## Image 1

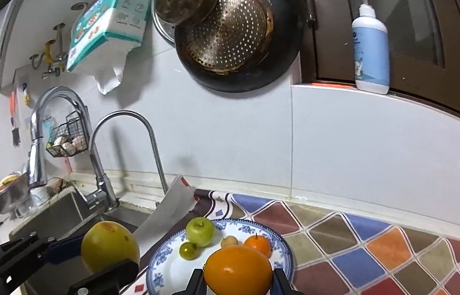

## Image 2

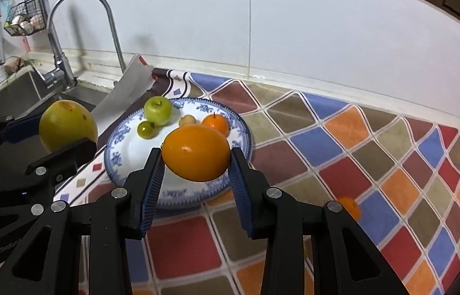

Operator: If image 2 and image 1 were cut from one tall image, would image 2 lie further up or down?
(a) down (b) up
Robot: a
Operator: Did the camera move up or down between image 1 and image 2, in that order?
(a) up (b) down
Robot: b
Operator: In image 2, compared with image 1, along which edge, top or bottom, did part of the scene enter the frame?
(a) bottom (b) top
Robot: a
